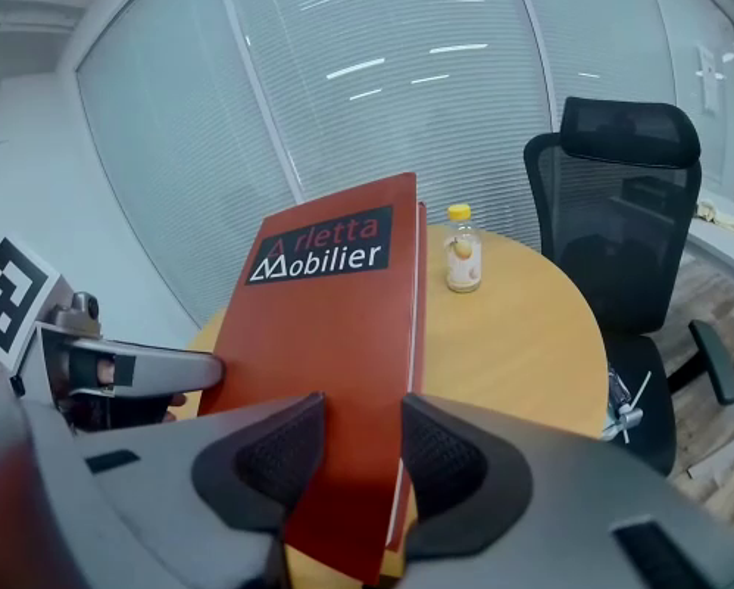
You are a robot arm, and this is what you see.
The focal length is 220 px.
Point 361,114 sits 26.1 inches from the camera.
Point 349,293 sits 5.2 inches from the camera.
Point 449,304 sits 16.6 inches from the camera.
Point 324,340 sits 5.1 inches from the camera.
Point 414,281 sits 4.9 inches from the camera.
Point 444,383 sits 11.6 inches from the camera.
